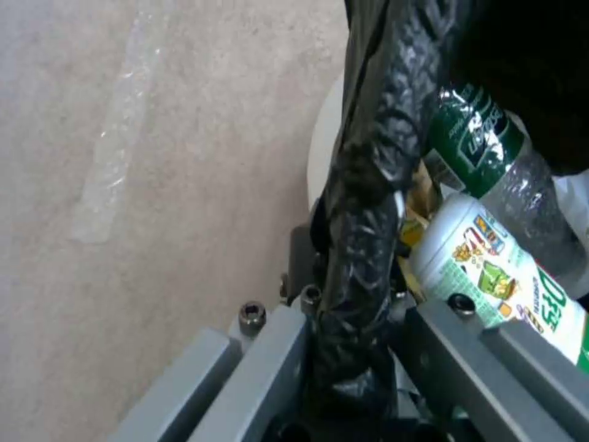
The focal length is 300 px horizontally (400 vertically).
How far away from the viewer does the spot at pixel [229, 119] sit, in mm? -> Its depth is about 394 mm.
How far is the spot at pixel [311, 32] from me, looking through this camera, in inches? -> Its depth is about 16.8 in.
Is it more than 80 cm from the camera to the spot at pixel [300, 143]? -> no
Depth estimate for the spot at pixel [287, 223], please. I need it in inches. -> Close to 14.6 in.
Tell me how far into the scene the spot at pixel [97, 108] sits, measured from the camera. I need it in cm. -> Looks like 39.3 cm.
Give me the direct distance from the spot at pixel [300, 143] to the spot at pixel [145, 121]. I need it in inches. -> roughly 8.1 in
